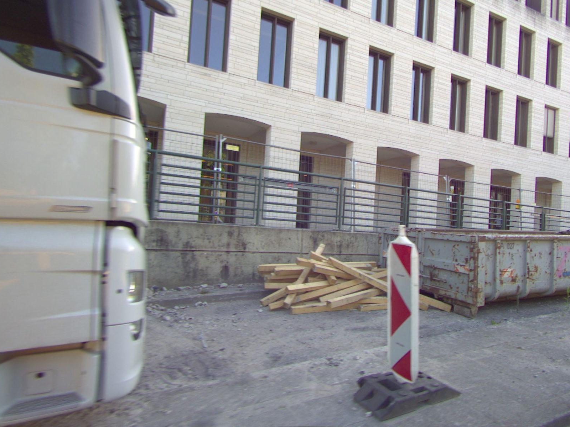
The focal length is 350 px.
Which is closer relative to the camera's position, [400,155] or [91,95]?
[91,95]

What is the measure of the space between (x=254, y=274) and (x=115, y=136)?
508cm

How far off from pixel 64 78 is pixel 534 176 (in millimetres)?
24468

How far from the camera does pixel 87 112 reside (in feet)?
6.96

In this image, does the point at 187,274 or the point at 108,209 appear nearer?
the point at 108,209

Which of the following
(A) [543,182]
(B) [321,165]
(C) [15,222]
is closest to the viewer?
(C) [15,222]

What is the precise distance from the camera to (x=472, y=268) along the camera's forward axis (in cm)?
526

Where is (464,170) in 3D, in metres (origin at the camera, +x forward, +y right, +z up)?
(17.46, 9.18, 2.12)

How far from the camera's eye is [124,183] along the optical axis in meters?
2.19

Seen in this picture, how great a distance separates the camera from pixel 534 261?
5900 millimetres

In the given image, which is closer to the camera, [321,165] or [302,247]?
[302,247]

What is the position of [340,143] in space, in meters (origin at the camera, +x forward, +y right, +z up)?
(15.38, 2.46, 2.98)

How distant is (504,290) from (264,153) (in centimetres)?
926

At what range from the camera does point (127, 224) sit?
7.94ft

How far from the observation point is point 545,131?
19.7 metres

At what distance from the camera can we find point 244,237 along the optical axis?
6.95 meters

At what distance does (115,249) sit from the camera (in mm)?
2161

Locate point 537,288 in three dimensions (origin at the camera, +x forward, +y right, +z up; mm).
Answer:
(5933, 4460, -1277)

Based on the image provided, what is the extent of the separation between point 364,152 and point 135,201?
43.5 ft

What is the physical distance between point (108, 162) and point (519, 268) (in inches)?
247

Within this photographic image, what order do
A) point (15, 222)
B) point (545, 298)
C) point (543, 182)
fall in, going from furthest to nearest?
point (543, 182) > point (545, 298) > point (15, 222)

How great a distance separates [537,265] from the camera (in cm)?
591

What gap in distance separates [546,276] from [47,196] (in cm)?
728
